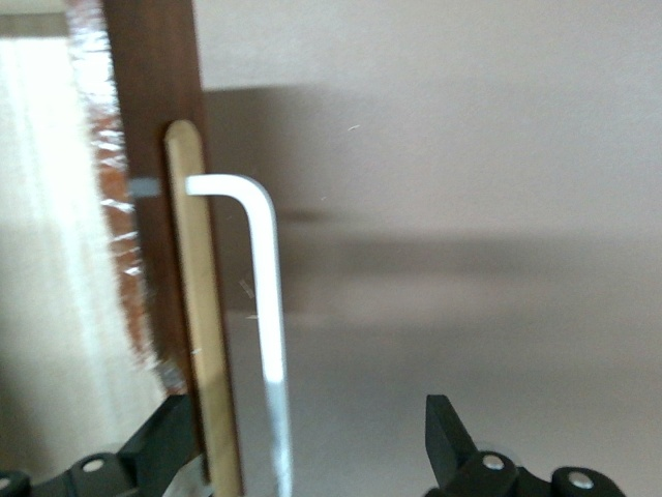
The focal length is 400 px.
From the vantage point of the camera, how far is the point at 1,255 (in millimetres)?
205

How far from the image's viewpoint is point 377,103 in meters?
0.285

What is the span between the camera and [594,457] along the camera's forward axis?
0.337 m

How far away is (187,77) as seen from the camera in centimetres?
14.8

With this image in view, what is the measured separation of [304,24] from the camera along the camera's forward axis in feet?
0.908

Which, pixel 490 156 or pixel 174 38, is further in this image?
pixel 490 156

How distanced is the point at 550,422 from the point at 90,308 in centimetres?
35.2

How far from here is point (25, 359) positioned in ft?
0.718

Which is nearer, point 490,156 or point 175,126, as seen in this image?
point 175,126

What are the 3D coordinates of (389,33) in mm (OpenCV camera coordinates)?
(38, -151, 274)

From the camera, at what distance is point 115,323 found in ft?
0.679

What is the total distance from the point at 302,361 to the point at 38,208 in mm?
216

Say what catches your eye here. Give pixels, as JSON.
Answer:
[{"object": "white handle", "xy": [264, 311]}]

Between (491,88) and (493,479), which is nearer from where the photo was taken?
(493,479)

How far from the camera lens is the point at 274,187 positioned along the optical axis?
0.305 m

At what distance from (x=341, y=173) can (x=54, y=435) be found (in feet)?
0.801

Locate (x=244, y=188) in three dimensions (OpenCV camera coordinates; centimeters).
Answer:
(-3.0, -2.2, 13.6)

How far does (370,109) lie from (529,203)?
135 millimetres
